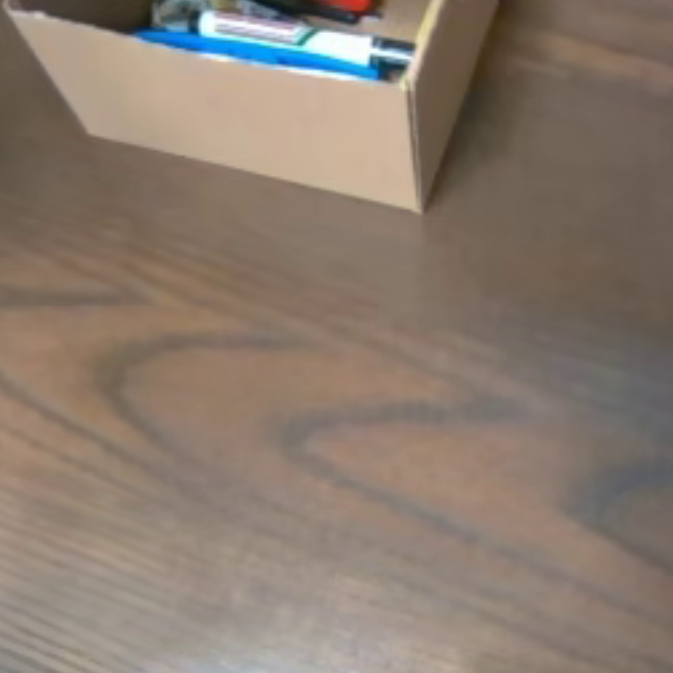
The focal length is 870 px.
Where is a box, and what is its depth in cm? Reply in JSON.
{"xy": [339, 135], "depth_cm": 38.9}
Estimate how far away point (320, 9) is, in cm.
46.2
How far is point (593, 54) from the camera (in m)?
0.445
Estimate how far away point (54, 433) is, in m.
0.429
